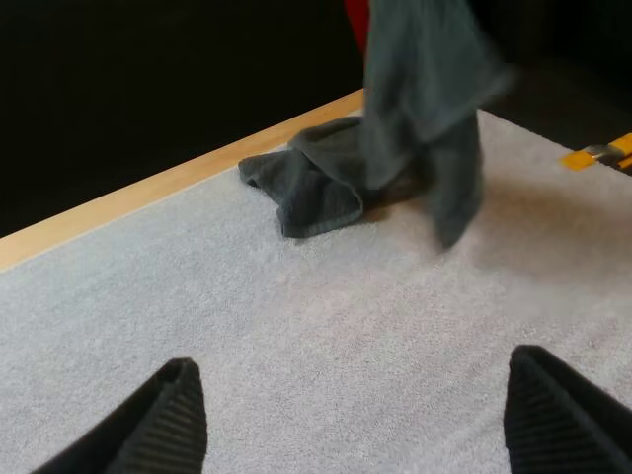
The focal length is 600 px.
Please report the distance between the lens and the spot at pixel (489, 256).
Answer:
58.9 centimeters, roughly.
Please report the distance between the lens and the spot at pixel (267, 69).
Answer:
91.9 centimeters, roughly.
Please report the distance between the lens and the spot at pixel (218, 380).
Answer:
49.1 centimeters, roughly.
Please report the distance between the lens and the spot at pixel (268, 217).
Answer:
64.9 centimeters, roughly.
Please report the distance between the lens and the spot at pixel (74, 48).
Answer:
77.0 centimeters, roughly.
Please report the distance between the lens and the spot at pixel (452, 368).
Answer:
49.0 centimeters, roughly.
